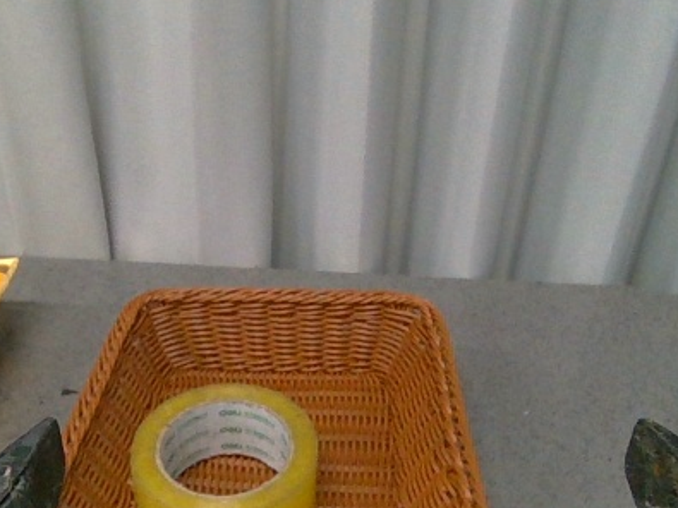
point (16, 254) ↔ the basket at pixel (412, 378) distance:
46 cm
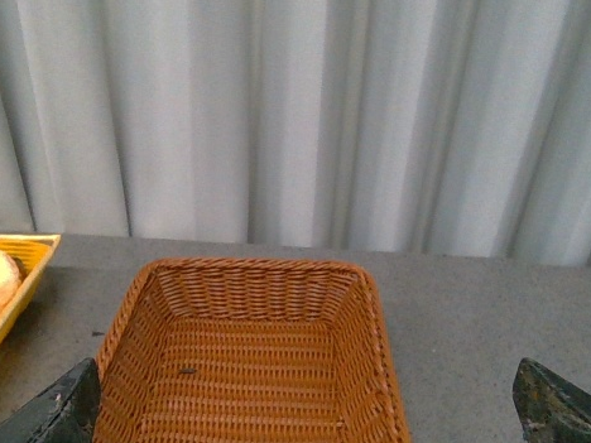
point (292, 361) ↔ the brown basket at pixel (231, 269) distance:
12 cm
